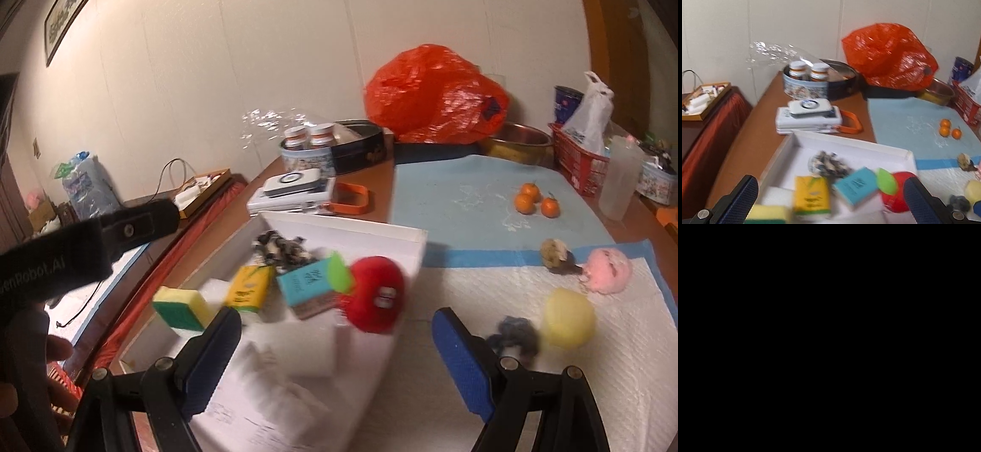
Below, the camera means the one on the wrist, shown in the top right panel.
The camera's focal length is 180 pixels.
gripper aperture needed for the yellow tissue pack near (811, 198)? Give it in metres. About 0.057 m
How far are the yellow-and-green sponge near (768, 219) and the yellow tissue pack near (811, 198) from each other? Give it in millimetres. About 80 mm
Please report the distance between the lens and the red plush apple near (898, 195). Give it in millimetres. About 234 mm
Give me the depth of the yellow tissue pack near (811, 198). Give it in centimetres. About 24.9 cm
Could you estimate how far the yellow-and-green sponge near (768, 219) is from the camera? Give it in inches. About 7.2 in
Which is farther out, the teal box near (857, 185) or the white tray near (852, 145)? The white tray
